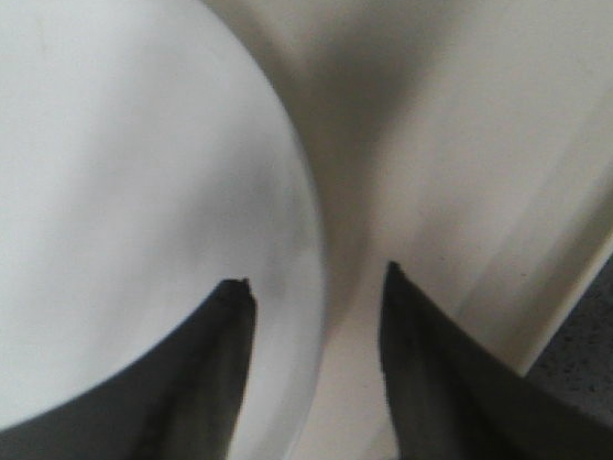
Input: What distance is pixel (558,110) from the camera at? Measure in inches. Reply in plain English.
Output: The estimated depth of pixel (558,110) from the camera is 5 inches.
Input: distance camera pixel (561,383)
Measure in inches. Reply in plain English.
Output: Pixel (561,383) sits 6 inches from the camera.
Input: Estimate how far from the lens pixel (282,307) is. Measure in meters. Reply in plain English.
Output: From the lens, pixel (282,307) is about 0.15 meters away.
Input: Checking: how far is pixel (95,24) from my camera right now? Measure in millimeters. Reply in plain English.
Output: From the viewpoint of this photo, pixel (95,24) is 146 millimeters away.
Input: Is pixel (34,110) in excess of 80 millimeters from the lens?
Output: Yes.
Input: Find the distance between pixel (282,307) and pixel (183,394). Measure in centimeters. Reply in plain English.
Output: The real-world distance between pixel (282,307) and pixel (183,394) is approximately 7 centimeters.
